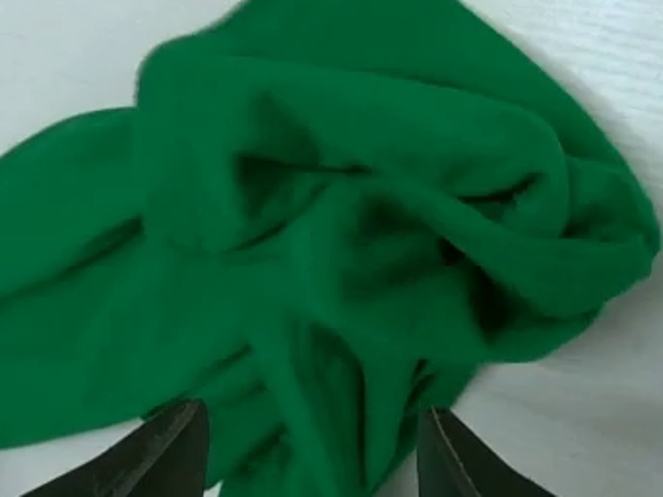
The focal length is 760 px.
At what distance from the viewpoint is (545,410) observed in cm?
28.1

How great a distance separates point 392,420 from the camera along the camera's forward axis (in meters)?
0.292

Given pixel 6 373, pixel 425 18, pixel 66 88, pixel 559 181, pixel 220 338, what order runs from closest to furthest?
1. pixel 559 181
2. pixel 425 18
3. pixel 220 338
4. pixel 66 88
5. pixel 6 373

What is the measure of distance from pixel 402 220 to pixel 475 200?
27mm

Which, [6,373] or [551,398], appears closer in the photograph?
[551,398]

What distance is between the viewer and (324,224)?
270 mm

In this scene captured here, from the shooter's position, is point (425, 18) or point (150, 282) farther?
point (150, 282)

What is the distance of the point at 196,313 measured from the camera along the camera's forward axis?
0.328 m

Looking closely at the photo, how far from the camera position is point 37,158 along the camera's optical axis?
378mm

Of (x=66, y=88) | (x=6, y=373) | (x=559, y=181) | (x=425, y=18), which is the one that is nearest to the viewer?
(x=559, y=181)

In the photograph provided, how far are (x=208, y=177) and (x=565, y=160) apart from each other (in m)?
0.129

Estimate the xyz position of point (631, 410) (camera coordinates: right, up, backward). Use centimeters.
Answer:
(10.8, -5.8, -26.5)

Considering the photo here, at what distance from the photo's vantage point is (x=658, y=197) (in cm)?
25.1

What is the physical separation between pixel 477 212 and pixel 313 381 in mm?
92

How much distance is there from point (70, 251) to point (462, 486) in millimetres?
291

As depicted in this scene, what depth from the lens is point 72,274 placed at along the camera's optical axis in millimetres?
370

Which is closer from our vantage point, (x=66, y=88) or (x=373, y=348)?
(x=373, y=348)

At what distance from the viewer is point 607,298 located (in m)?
0.239

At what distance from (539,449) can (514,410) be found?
0.018 m

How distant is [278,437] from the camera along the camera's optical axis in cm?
33.2

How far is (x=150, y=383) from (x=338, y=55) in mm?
176

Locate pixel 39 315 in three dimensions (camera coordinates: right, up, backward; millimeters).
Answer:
(-153, -35, -397)

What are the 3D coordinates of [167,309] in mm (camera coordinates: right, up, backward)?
(-73, -28, -337)
